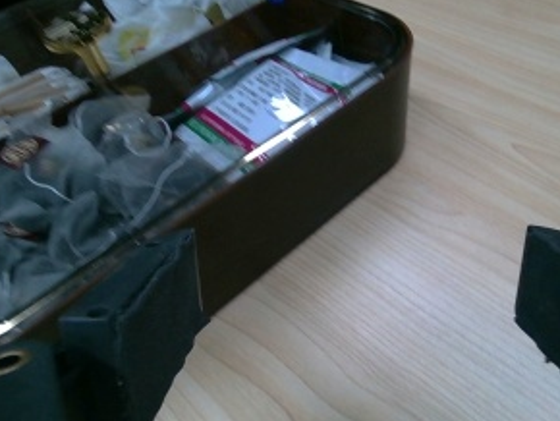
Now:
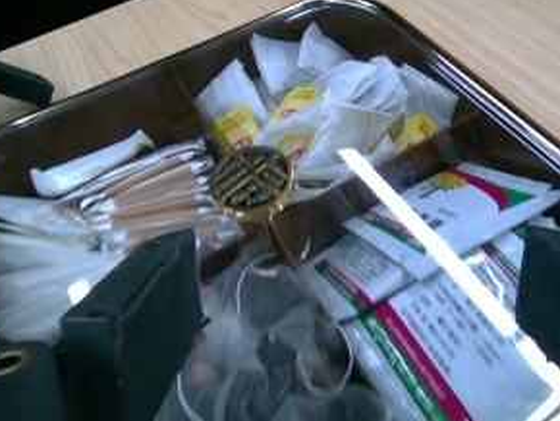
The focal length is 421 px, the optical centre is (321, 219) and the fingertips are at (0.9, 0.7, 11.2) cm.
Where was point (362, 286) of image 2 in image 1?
[184, 100]
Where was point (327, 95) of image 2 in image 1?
[155, 2]
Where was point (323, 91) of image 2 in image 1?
[152, 0]
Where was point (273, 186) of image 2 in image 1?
[90, 25]
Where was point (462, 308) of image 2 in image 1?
[256, 92]
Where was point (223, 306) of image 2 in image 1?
[66, 128]
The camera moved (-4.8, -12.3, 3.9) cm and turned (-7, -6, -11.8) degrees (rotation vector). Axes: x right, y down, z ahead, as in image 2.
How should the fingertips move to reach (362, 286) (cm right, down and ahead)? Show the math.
In image 1: (184, 100)
Lens distortion: small
With the camera's turn undone = (184, 100) rotated by (7, 6, 11.8) degrees = (259, 24)
Shift in y = 24 - 286 = -262 px
Pixels from centre = 24 - 219 = -195 px
Depth = (focal length × move down - pixels from centre × move ahead) / shift = (421 × (-12.3) - (-195) × 3.9) / (-262) = (-5178.3 - (-760.5)) / (-262) = -4417.8 / (-262) = 16.9 cm
Right of the camera = (x - centre x) × depth / focal length = (362 - 321) × 16.9 / 421 = 1.6 cm
Down from the camera = (y - centre y) × depth / focal length = (286 - 219) × 16.9 / 421 = 2.7 cm
From the fingertips = (right, down, depth) - fingertips = (1.6, 2.7, 16.9) - (0.9, 0.7, 11.2) = (0.7, 2.0, 5.7) cm
Between the fingers? no
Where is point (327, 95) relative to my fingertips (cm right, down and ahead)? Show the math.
In image 1: (155, 2)
Lens distortion: small
With the camera's turn undone = (155, 2) rotated by (7, 6, 11.8) degrees = (248, -87)
Shift in y = -87 - 95 = -182 px
Pixels from centre = -87 - 219 = -306 px
Depth = (focal length × move down - pixels from centre × move ahead) / shift = (421 × (-12.3) - (-306) × 3.9) / (-182) = (-5178.3 - (-1193.4)) / (-182) = -3984.9 / (-182) = 21.9 cm
Right of the camera = (x - centre x) × depth / focal length = (327 - 321) × 21.9 / 421 = 0.3 cm
Down from the camera = (y - centre y) × depth / focal length = (95 - 219) × 21.9 / 421 = -6.5 cm
From the fingertips = (right, down, depth) - fingertips = (0.3, -6.5, 21.9) - (0.9, 0.7, 11.2) = (-0.6, -7.2, 10.7) cm
Between the fingers? no
